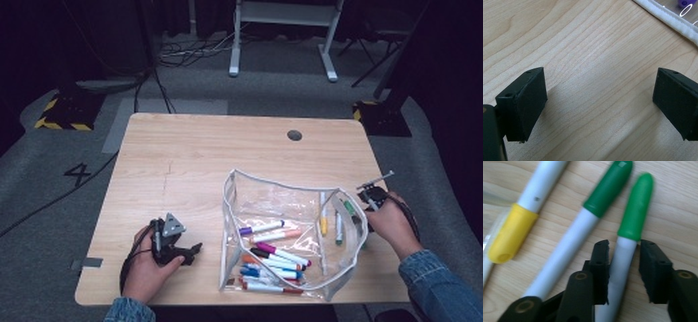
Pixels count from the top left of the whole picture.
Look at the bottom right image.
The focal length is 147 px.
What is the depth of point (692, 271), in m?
0.110
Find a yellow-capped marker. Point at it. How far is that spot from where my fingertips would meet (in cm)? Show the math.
Where the fingertips would meet: pixel (623, 250), depth ~ 11.2 cm
Yellow-capped marker: pixel (510, 237), depth ~ 10.6 cm
Forward = object depth - fingertip depth = 10.6 - 11.2 = -0.6 cm
Right of the fingertips ~ -8.3 cm
Down from the fingertips ~ -1.0 cm
Distance = sqrt(forward**2 + right**2 + down**2) = sqrt((-0.6)**2 + (-8.3)**2 + (-1.0)**2) = 8.4 cm
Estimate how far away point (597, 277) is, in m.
0.070
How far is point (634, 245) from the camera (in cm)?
10.1
